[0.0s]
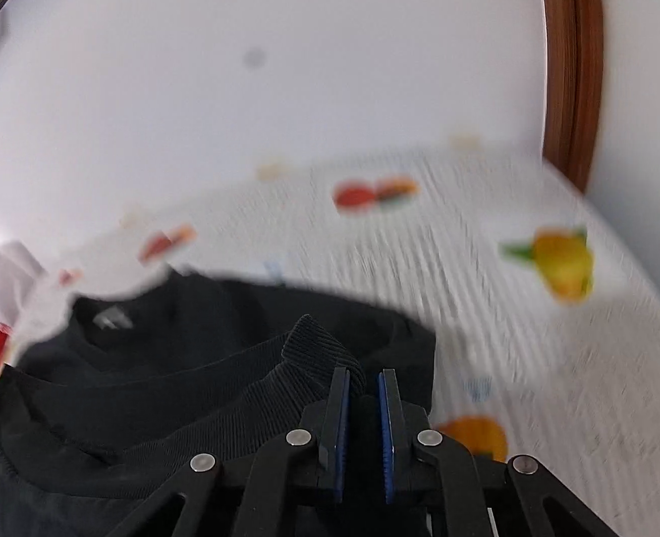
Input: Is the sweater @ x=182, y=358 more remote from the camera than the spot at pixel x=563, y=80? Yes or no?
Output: No.
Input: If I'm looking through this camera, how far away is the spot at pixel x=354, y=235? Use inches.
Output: 9.8
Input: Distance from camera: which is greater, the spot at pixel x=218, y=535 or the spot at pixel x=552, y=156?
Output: spot at pixel x=552, y=156
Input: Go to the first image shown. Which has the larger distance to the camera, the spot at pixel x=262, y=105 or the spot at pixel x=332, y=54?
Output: spot at pixel x=262, y=105
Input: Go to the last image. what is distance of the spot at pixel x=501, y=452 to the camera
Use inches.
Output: 4.4
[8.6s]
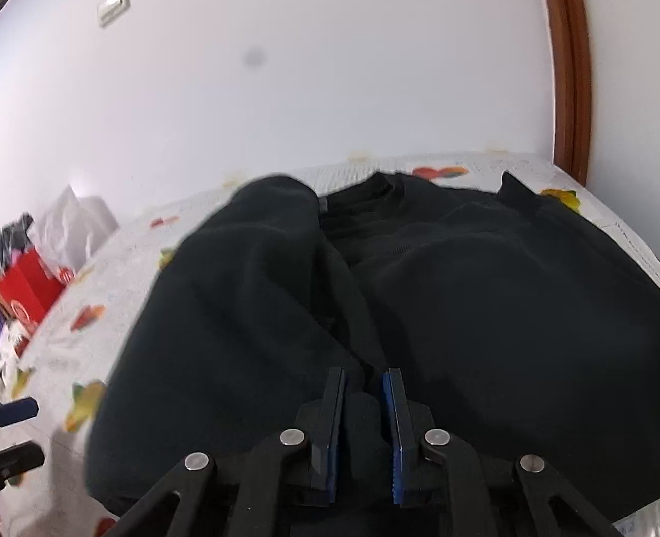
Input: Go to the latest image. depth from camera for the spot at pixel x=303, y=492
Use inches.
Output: 2.4
